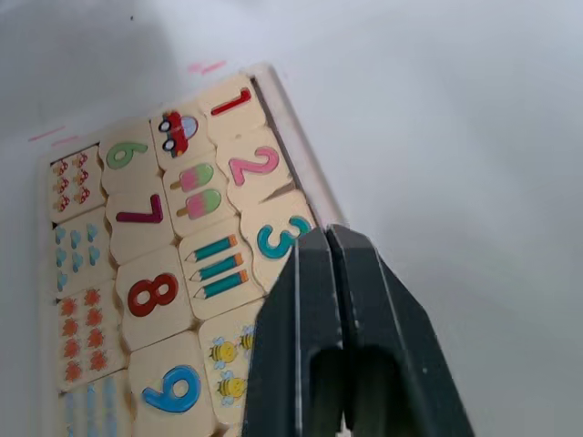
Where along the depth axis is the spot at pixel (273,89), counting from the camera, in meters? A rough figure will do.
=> I'd say 0.17 meters.
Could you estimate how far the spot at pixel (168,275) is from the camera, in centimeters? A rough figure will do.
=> 14 centimeters from the camera.
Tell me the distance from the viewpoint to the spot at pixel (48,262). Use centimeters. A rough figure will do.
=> Around 16 centimeters.
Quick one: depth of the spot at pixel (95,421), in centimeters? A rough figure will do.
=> Maybe 12 centimeters.
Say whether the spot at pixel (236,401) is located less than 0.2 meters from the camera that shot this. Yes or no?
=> Yes
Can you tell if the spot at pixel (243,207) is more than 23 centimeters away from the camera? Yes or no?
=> No
